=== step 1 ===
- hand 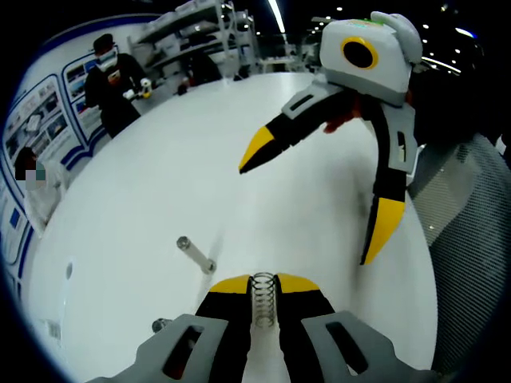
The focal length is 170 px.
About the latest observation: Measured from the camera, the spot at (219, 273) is 16 cm away.
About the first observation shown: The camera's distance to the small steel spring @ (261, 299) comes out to 11 cm.
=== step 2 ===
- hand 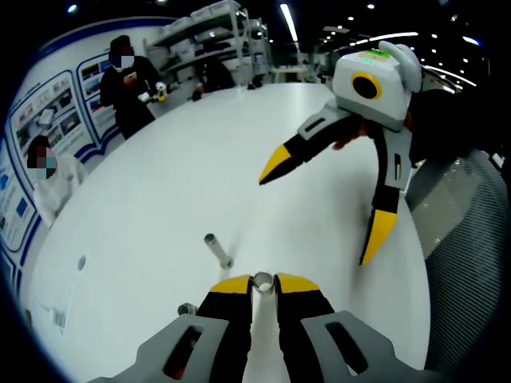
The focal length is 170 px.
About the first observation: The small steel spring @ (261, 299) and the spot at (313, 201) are 14 cm apart.
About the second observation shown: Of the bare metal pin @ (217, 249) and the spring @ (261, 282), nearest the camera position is the spring.
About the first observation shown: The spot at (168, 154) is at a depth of 35 cm.
